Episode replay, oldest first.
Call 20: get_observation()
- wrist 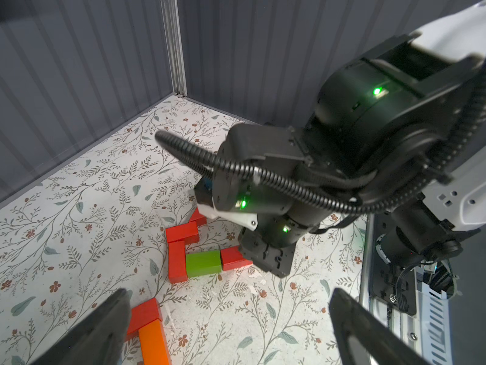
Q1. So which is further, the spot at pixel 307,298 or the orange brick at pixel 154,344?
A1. the spot at pixel 307,298

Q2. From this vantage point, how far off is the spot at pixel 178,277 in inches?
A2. 13.1 inches

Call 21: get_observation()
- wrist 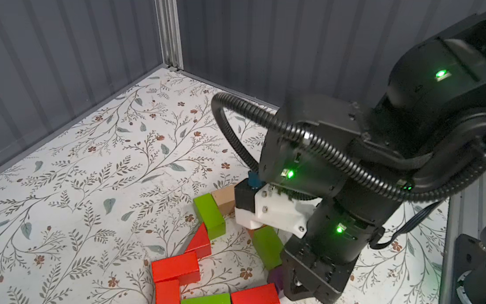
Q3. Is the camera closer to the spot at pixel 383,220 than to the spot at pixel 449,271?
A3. yes

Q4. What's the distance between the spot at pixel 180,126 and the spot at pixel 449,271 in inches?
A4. 20.8 inches

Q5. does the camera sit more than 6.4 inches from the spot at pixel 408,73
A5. yes

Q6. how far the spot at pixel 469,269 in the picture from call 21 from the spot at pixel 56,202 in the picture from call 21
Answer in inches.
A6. 25.2 inches

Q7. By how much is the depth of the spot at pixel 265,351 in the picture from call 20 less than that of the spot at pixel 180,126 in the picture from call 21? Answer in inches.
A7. 12.7 inches

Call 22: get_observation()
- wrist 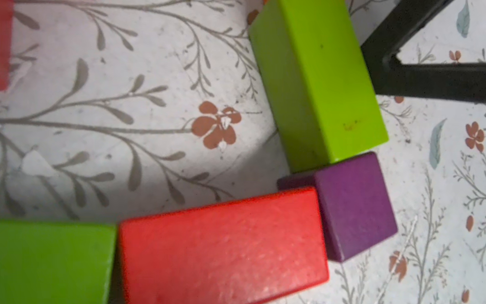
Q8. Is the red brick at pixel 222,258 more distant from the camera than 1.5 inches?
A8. yes

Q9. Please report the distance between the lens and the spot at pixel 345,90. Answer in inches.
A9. 4.3 inches

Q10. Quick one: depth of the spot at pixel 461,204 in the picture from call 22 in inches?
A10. 6.4 inches

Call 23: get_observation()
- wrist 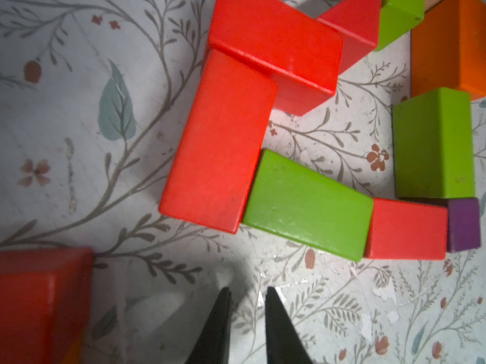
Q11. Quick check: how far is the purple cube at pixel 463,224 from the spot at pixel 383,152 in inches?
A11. 2.3 inches

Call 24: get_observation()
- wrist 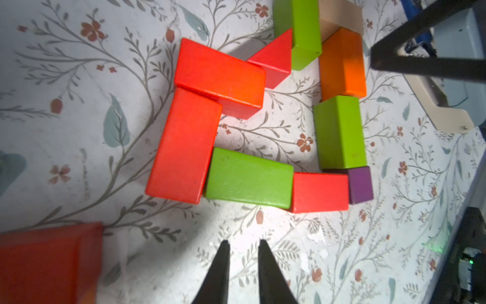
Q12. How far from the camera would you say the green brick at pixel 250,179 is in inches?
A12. 4.4 inches

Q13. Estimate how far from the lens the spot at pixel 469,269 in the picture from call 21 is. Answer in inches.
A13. 16.2 inches

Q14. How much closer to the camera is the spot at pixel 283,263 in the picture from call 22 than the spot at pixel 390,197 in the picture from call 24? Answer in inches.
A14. 4.7 inches

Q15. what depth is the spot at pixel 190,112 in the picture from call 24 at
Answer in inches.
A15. 4.0 inches

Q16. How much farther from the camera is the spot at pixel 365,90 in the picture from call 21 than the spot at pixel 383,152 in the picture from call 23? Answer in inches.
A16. 19.9 inches

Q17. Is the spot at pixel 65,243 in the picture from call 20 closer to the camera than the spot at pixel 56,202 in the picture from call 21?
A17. yes

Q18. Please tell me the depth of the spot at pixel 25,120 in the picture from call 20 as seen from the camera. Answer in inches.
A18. 16.4 inches

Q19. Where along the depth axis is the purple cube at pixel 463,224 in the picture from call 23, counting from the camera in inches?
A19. 4.7 inches

